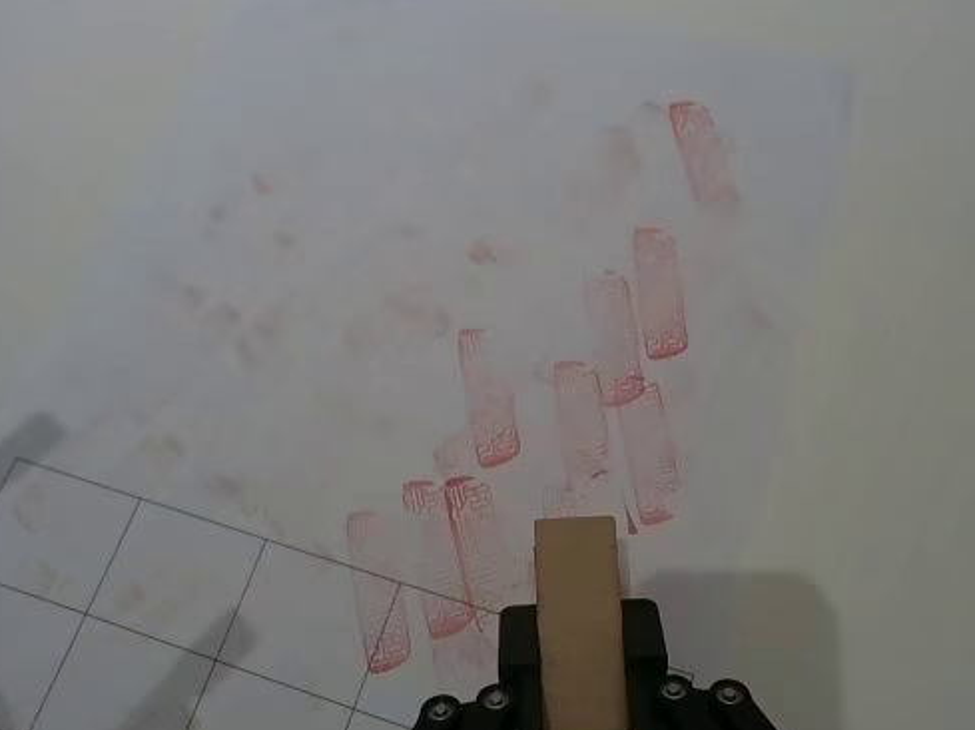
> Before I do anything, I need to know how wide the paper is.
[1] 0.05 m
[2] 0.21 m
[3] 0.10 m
[2] 0.21 m
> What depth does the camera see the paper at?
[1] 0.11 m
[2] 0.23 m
[2] 0.23 m
